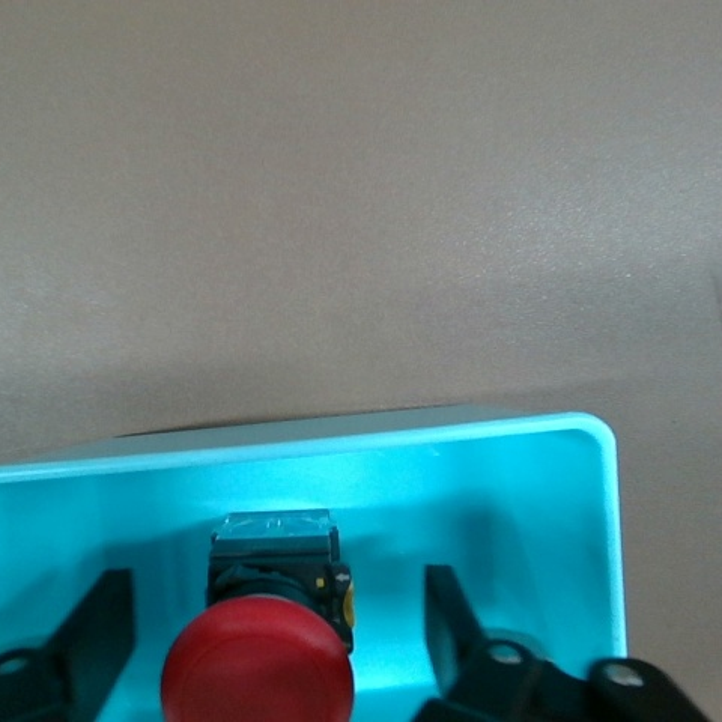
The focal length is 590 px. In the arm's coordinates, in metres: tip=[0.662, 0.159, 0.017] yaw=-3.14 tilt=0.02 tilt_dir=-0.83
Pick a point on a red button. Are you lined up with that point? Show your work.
Red button: at (257, 658)
Spot straight below the gripper: (280, 587)
Error right in the picture ≈ 0.000 m
Error up in the picture ≈ 0.013 m (as if seen from straight overhead; perspective puts the point's pixel below the landing spot)
Picture right, in the arm's axes = (cos(yaw), sin(yaw)) = (cos(-3.14), sin(-3.14)) = (-1.000, -0.002)
Picture up, in the arm's axes = (-sin(yaw), cos(yaw)) = (0.002, -1.000)
Move = error right · picture right + error up · picture up = 0.000 · (-1.000, -0.002) + 0.013 · (0.002, -1.000) = (0.000, -0.013) m
New position = tip + move = (0.662, 0.159) + (0.000, -0.013) = (0.662, 0.146) m
Length of the move = √(0.000² + (-0.013)²) = 0.013 m
Lined up (within 0.02 m)? 0.013 < 0.02, so yes
